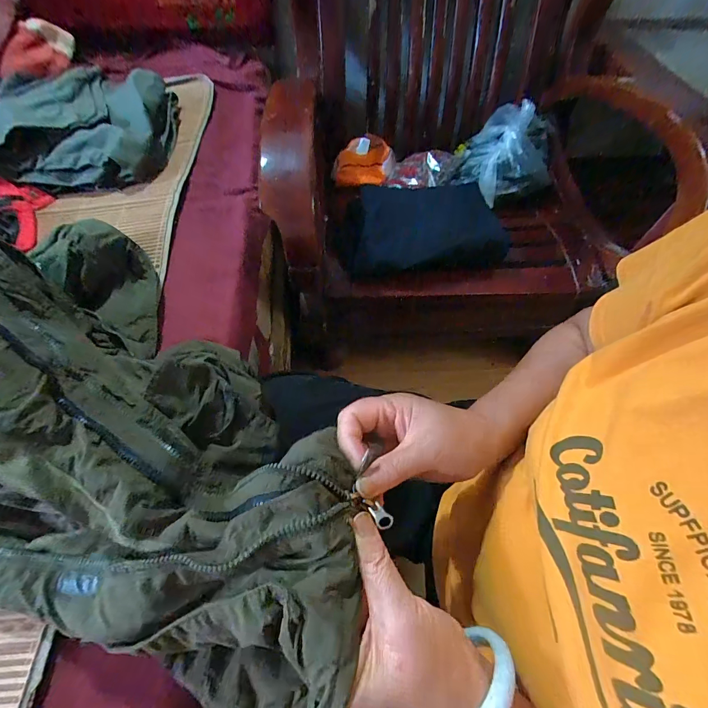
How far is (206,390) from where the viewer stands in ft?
1.083

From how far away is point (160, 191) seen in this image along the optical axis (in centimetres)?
54.6

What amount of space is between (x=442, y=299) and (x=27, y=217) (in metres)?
0.668

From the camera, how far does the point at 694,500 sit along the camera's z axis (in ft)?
0.577

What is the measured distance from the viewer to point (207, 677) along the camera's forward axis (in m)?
0.254

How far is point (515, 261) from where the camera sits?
2.172ft

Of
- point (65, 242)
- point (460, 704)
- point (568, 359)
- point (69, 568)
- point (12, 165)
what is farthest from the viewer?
point (12, 165)

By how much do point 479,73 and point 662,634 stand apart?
0.900 m

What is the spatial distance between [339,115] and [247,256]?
2.160ft

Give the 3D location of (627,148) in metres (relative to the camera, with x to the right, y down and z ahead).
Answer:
(0.562, -0.422, 0.731)

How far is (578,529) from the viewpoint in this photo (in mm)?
209

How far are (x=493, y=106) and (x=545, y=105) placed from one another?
17.0 centimetres

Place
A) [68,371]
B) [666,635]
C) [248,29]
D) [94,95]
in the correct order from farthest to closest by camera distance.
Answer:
[248,29], [94,95], [68,371], [666,635]

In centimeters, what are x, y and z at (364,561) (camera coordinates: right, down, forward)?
(0.6, 12.9, 22.1)

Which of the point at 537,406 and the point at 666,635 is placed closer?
the point at 666,635

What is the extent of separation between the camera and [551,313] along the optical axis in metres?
0.696

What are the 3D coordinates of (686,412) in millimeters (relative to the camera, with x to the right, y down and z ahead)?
(172, 30, 184)

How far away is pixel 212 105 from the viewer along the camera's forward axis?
27.48 inches

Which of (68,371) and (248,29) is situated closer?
(68,371)

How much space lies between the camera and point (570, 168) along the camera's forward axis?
74.5cm

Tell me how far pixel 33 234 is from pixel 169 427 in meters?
0.441

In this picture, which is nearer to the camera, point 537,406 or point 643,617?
point 643,617

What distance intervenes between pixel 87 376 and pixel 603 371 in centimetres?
41.2
